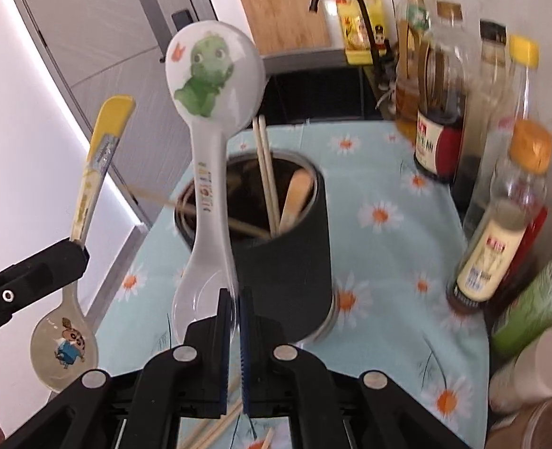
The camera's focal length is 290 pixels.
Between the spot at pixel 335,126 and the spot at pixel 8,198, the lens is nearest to the spot at pixel 335,126.
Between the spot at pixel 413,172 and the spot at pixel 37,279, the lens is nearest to the spot at pixel 37,279.
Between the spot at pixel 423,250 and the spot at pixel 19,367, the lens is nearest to the spot at pixel 423,250.
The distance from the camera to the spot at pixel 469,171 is 30.7 cm.
